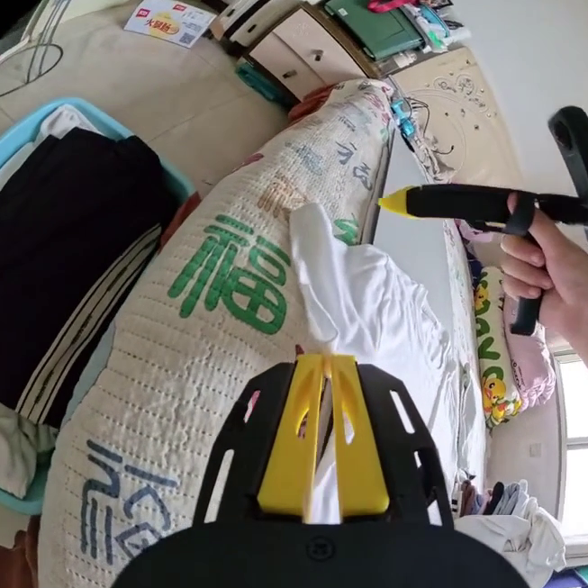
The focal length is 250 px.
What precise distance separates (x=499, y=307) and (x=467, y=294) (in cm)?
36.9

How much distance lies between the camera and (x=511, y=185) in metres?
1.319

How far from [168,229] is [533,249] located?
0.430 metres

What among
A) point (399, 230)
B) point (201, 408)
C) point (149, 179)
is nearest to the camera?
point (201, 408)

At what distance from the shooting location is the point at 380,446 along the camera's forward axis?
64mm

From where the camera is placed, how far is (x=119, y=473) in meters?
0.095

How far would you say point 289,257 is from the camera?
9.36 inches

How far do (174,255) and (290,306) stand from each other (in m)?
0.101

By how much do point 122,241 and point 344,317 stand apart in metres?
0.301

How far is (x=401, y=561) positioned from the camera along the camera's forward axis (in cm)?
2.8

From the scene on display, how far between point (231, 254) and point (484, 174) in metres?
1.910

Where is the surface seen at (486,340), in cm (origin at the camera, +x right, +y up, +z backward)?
(103.5, -20.6, -109.2)

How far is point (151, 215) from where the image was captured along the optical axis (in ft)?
1.102

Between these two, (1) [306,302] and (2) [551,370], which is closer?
(1) [306,302]

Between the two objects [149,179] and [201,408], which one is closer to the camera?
[201,408]

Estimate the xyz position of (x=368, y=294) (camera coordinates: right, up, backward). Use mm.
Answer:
(86, 1, -287)

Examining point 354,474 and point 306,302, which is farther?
point 306,302

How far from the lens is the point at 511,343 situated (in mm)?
1019

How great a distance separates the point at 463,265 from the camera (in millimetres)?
1229

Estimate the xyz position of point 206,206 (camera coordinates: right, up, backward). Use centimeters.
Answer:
(-8.1, 8.3, -22.8)

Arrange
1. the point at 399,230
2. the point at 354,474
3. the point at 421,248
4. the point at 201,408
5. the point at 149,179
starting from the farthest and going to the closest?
the point at 421,248, the point at 399,230, the point at 149,179, the point at 201,408, the point at 354,474

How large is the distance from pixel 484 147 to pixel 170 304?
1927mm

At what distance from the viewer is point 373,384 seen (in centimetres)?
9.2
